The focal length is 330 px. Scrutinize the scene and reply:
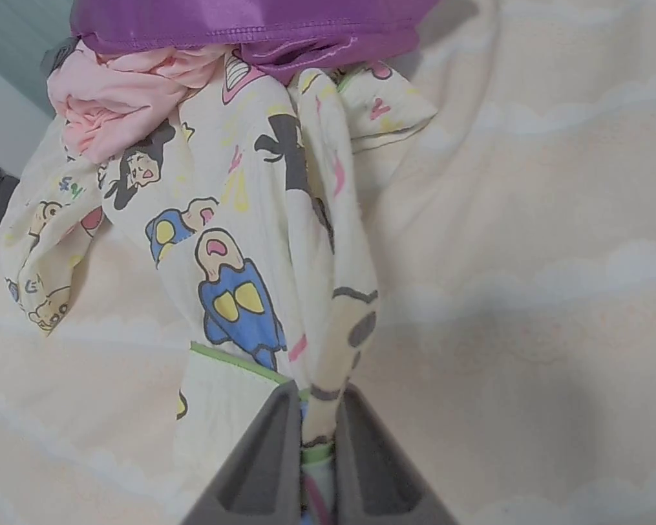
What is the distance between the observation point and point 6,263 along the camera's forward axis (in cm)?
16.3

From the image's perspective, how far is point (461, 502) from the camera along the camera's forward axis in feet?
0.30

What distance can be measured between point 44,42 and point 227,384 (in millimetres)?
2047

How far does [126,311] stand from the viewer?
0.17 metres

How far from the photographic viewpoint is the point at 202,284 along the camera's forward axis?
4.60 inches

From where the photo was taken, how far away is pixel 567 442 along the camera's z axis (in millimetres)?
85

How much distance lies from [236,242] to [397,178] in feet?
0.24

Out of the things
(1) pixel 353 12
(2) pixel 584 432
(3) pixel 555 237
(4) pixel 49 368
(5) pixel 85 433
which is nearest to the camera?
(2) pixel 584 432

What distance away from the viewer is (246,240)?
105 millimetres

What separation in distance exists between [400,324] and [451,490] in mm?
57

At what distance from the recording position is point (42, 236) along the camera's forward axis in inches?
6.61

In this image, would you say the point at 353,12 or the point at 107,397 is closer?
the point at 353,12

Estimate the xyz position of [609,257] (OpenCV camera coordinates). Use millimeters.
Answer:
(98, 2, 97)

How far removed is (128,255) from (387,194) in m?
0.16

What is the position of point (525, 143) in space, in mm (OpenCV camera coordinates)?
(82, -46, 120)

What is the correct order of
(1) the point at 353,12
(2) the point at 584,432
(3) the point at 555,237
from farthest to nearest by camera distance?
(1) the point at 353,12
(3) the point at 555,237
(2) the point at 584,432

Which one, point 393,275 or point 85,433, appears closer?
point 393,275

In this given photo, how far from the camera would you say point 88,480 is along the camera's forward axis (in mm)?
138

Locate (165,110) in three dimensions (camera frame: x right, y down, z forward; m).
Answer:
(-0.094, -0.086, 0.166)

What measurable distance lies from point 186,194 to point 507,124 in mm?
142

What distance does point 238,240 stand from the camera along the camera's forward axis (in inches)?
4.22

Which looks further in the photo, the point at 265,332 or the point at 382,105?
the point at 382,105

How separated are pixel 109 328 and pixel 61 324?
0.07 m
